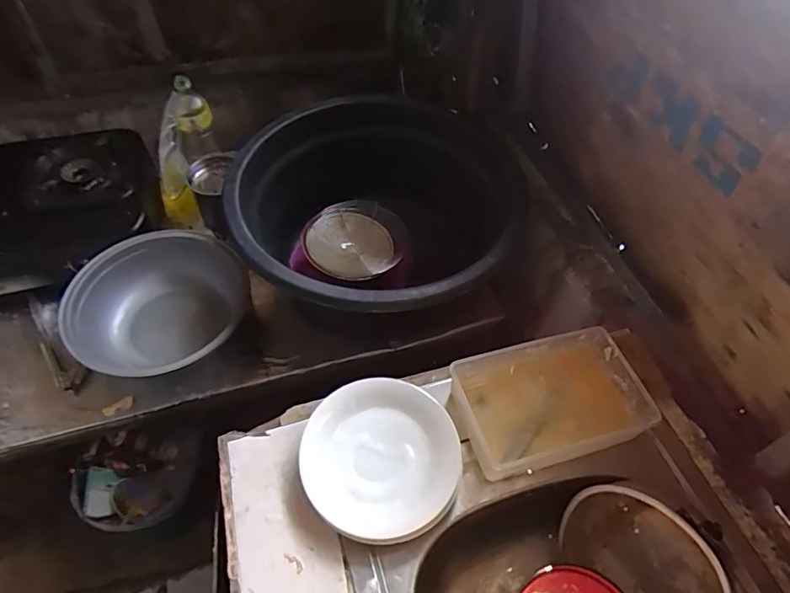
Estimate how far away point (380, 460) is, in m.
0.60
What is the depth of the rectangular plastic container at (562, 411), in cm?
65.6
